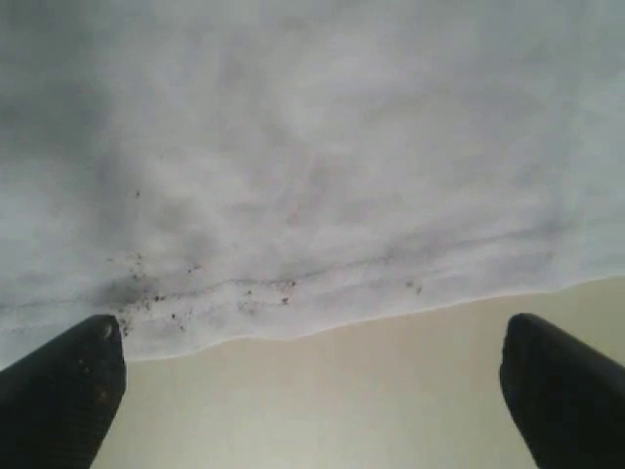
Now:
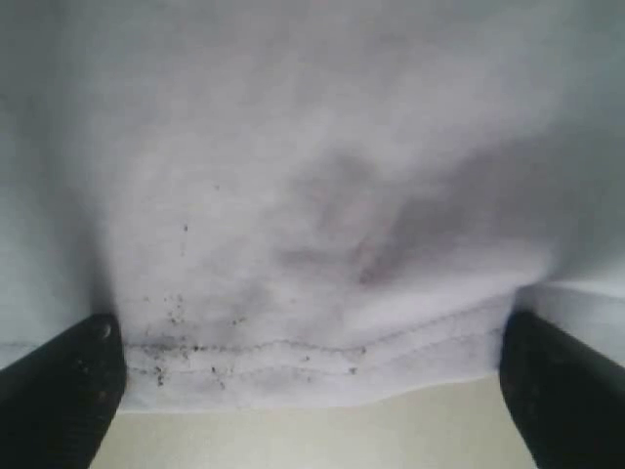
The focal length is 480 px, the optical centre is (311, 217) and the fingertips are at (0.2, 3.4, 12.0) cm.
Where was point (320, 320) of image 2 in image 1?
[258, 259]
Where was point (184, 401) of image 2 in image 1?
[147, 348]
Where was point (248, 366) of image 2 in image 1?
[203, 307]
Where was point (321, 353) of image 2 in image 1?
[260, 286]
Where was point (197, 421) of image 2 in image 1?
[160, 365]
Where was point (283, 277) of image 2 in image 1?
[224, 226]
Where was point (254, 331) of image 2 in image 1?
[206, 276]
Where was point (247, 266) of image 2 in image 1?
[194, 221]
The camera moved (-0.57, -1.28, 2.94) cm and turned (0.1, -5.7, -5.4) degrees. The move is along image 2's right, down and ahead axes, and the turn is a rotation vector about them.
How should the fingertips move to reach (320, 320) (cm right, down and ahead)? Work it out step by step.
In image 1: (258, 259)
Lens distortion: small
With the camera's turn undone = (258, 259) rotated by (-0.1, 5.7, 5.4) degrees = (302, 257)
Shift in y = 257 − 320 = -63 px
Pixels from centre = 257 − 217 = 40 px
Depth = (focal length × move down − pixels from centre × move ahead) ÷ shift = (480 × (-1.28) − 40 × 2.94) ÷ (-63) = (-614.4 − 117.6) ÷ (-63) = -732 ÷ (-63) = 11.6 cm
Right of the camera = (x − centre x) × depth ÷ focal length = (320 − 311) × 11.6 ÷ 480 = 0.2 cm
Down from the camera = (y − centre y) × depth ÷ focal length = (320 − 217) × 11.6 ÷ 480 = 2.5 cm
From the fingertips = (right, down, depth) − fingertips = (0.2, 2.5, 11.6) − (0.2, 3.4, 12.0) = (0.0, -0.9, -0.4) cm
If I closed now, would that point be between the fingertips? yes
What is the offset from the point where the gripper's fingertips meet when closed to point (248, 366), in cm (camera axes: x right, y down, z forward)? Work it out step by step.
In image 1: (203, 307)
Lens distortion: small
With the camera's turn undone = (203, 307) rotated by (-0.1, 5.7, 5.4) degrees = (244, 298)
Shift in y = 298 − 366 = -68 px
Pixels from centre = 298 − 217 = 81 px
Depth = (focal length × move down − pixels from centre × move ahead) ÷ shift = (480 × (-1.28) − 81 × 2.94) ÷ (-68) = (-614.4 − 238.14) ÷ (-68) = -852.54 ÷ (-68) = 12.5 cm
Right of the camera = (x − centre x) × depth ÷ focal length = (248 − 311) × 12.5 ÷ 480 = -1.6 cm
Down from the camera = (y − centre y) × depth ÷ focal length = (366 − 217) × 12.5 ÷ 480 = 3.9 cm
From the fingertips = (right, down, depth) − fingertips = (-1.6, 3.9, 12.5) − (0.2, 3.4, 12.0) = (-1.8, 0.5, 0.5) cm
If I closed now, would that point be between the fingertips? yes
